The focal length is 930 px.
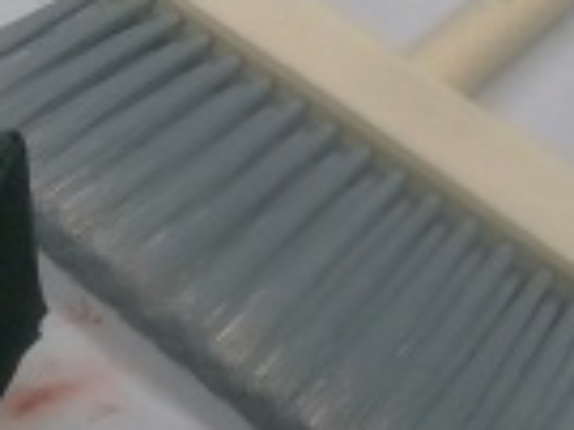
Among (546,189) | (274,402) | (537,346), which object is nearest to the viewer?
(274,402)

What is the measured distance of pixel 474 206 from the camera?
0.668 ft

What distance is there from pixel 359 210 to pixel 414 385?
4.2 centimetres

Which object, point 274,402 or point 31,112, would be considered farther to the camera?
point 31,112

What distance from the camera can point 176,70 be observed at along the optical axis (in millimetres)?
212

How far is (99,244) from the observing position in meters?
0.18

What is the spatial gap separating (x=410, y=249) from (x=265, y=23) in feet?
0.22

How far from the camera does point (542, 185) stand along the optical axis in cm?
21.2

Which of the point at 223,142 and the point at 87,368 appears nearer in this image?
the point at 87,368

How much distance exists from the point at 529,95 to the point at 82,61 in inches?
5.57

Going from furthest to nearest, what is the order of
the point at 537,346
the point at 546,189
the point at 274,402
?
the point at 546,189 > the point at 537,346 > the point at 274,402

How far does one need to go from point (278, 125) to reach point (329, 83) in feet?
0.06

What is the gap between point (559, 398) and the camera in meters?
0.18

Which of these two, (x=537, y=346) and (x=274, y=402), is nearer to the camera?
(x=274, y=402)

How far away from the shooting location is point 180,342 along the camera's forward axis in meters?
0.17

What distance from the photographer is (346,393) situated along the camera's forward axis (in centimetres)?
17.1

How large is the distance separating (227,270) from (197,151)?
1.21 inches

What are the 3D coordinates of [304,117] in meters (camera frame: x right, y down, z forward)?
(0.004, -0.023, 0.214)

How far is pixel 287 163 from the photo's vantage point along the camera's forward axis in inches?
7.96

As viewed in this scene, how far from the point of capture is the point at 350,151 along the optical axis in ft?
0.69

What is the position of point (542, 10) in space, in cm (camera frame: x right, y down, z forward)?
(7.9, -6.3, 28.2)

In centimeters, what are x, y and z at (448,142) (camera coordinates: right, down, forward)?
(3.7, -1.7, 21.2)

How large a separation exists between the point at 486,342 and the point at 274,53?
8.2 centimetres
